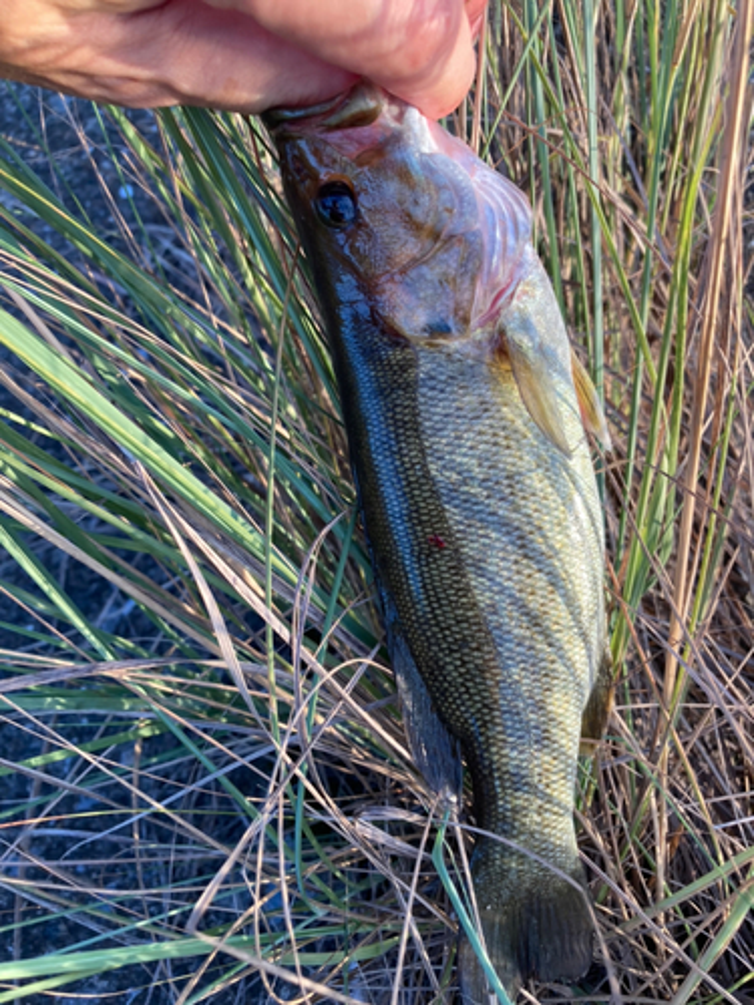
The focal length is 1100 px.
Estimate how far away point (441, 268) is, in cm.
34.2
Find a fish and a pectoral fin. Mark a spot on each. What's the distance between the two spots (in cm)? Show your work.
Fish: at (467, 493), depth: about 33.9 cm
Pectoral fin: at (535, 376), depth: about 33.5 cm
Offset in the image plane: about 4.1 cm
Depth offset = 33.9 - 33.5 = 0.4 cm
Straight-line distance = sqrt(offset in the image plane^2 + depth offset^2) = sqrt(4.1^2 + 0.4^2) = 4.1 cm
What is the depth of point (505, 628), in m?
0.34
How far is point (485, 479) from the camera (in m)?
0.34
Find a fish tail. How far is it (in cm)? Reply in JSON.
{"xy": [531, 933], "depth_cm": 34.3}
